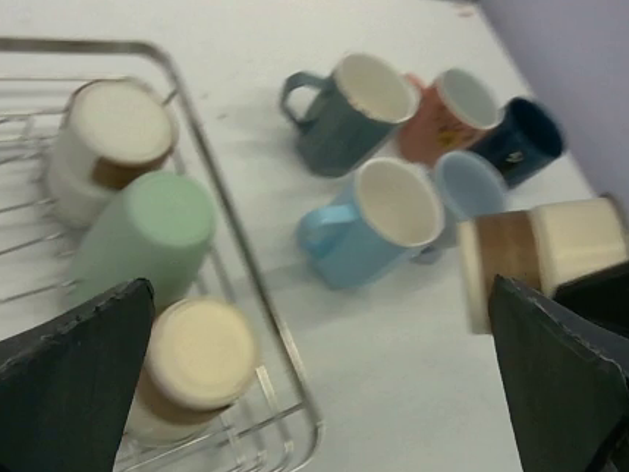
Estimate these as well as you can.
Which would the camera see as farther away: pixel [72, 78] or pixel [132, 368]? Pixel [72, 78]
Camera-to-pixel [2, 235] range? 41.7cm
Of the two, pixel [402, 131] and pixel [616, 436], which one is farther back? Pixel [402, 131]
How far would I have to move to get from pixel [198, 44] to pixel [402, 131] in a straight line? 23.7cm
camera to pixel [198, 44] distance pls 59.3cm
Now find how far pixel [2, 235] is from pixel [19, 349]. 36.3cm
